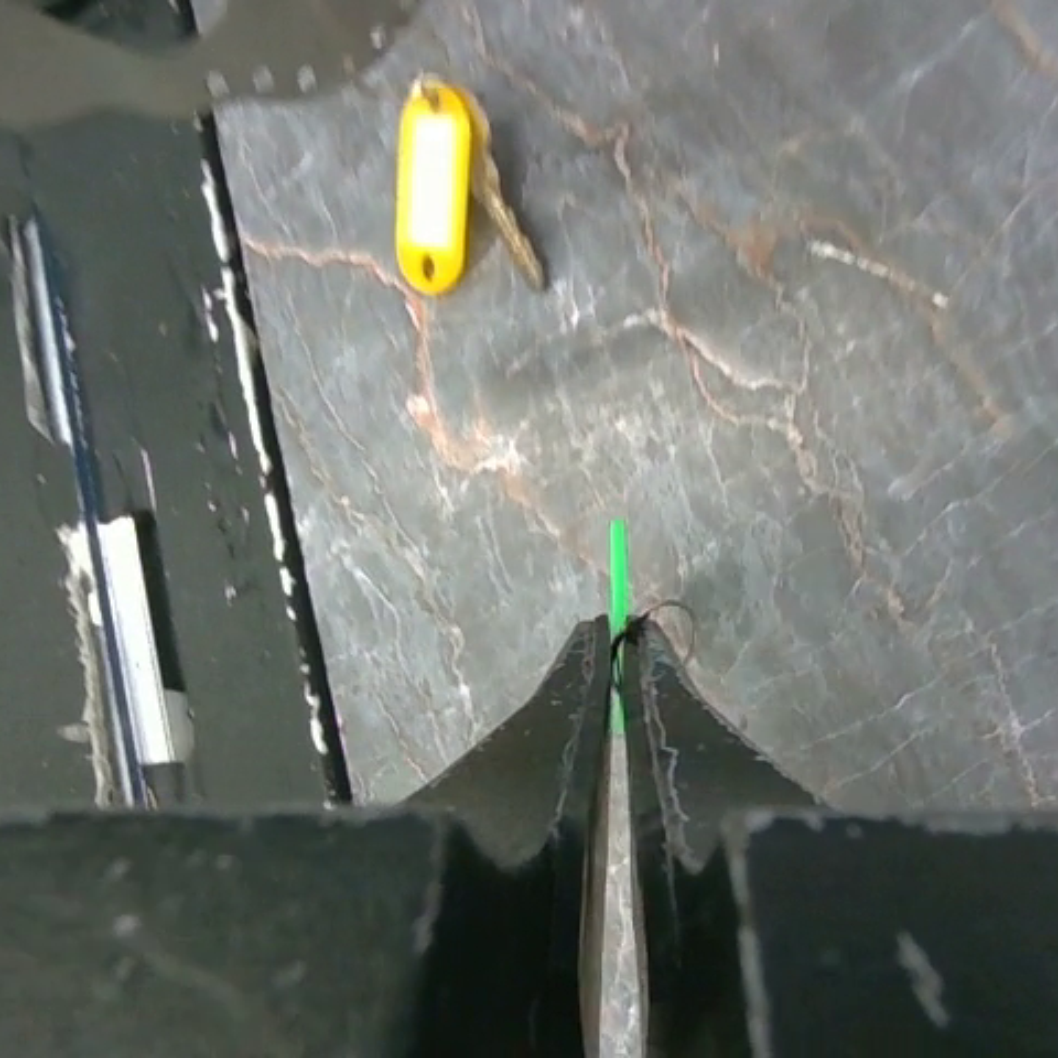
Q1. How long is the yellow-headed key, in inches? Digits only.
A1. 1.9

